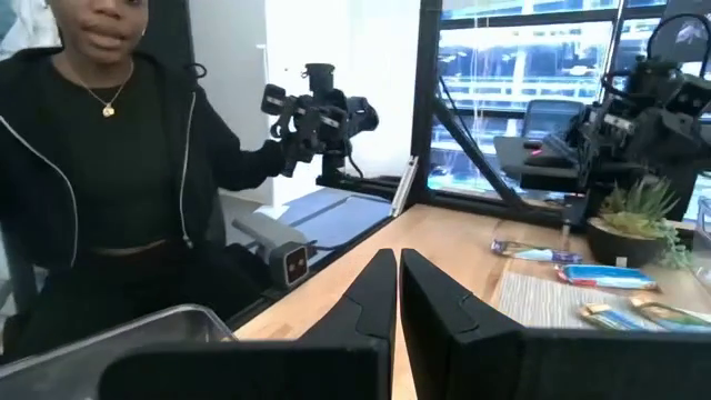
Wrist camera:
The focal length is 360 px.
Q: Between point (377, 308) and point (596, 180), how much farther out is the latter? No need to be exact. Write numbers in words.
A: Five hundred sixty millimetres.
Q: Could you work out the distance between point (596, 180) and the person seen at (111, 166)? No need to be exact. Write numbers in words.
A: Eight hundred millimetres.
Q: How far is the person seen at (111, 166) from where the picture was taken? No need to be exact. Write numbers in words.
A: Five hundred fifty-one millimetres.
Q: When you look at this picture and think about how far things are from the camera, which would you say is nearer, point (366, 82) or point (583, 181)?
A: Point (583, 181).
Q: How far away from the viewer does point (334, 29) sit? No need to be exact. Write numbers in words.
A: Two thousand seven hundred forty-five millimetres.
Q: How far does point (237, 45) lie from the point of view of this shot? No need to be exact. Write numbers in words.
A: Two thousand five hundred twenty-six millimetres.
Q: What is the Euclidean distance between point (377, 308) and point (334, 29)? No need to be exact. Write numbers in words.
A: Two thousand nine hundred ninety-six millimetres.
